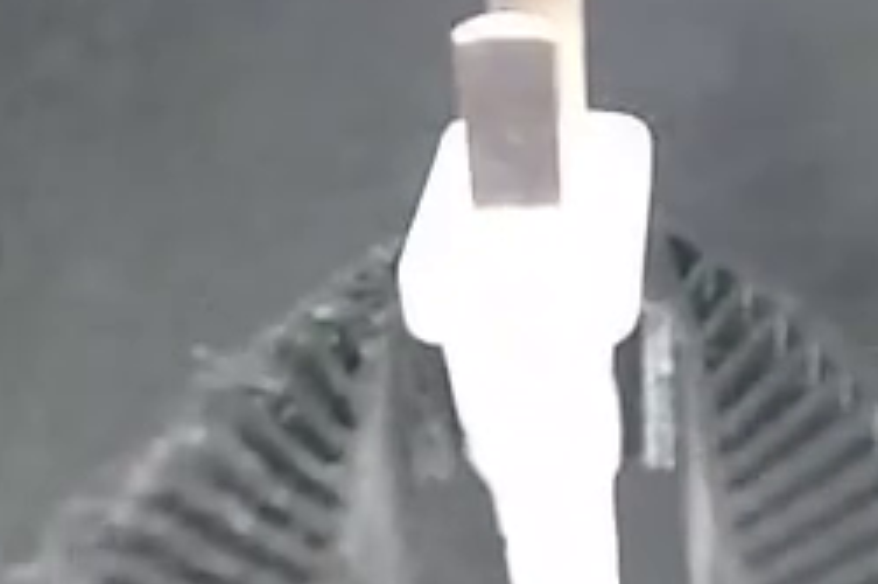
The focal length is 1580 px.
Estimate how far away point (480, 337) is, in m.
0.114
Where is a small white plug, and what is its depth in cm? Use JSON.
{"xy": [522, 253], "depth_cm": 11.5}
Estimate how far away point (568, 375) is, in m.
0.115
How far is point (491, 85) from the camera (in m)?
0.112
